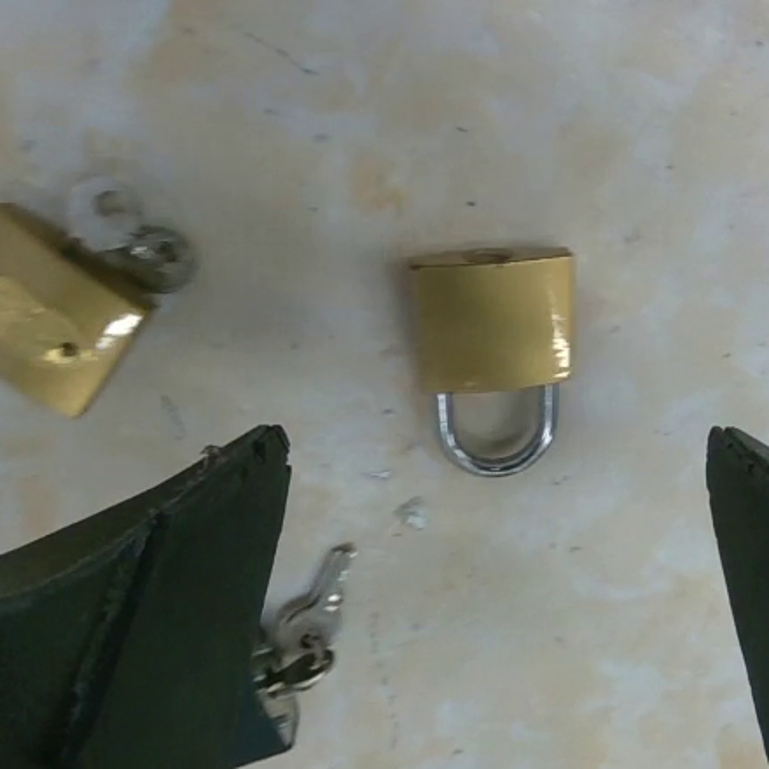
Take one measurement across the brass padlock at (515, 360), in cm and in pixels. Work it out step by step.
Real size ~ 3.5 cm
Endpoints: (420, 368), (572, 356)
Size in pixels = sqrt((572 - 420)**2 + (368 - 356)**2) = 152 px
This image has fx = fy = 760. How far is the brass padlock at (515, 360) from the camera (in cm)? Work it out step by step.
Distance = focal length * real size / size in pixels = 760 * 3.5 / 152 = 17.5 cm
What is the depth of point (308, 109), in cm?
16.2
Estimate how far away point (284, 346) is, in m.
0.18
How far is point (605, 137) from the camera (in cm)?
17.3
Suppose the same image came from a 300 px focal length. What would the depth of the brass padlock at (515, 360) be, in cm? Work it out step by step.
Distance = focal length * real size / size in pixels = 300 * 3.5 / 152 = 6.9 cm
